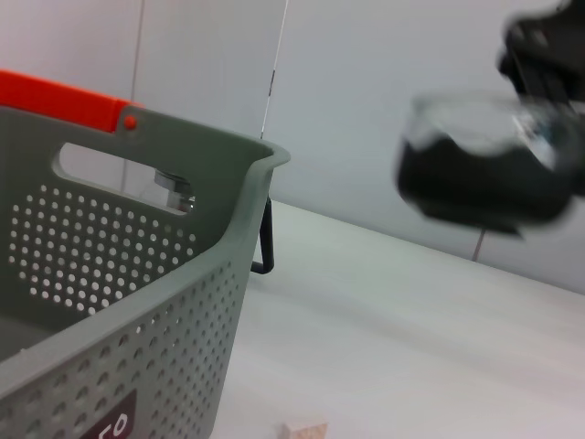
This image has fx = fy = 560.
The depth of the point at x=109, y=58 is 54.8 centimetres.
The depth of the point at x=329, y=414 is 41.6 centimetres.
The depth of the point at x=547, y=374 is 55.1 centimetres.
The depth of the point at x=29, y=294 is 41.9 centimetres.
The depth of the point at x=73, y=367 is 17.4 centimetres.
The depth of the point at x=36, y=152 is 39.5 centimetres.
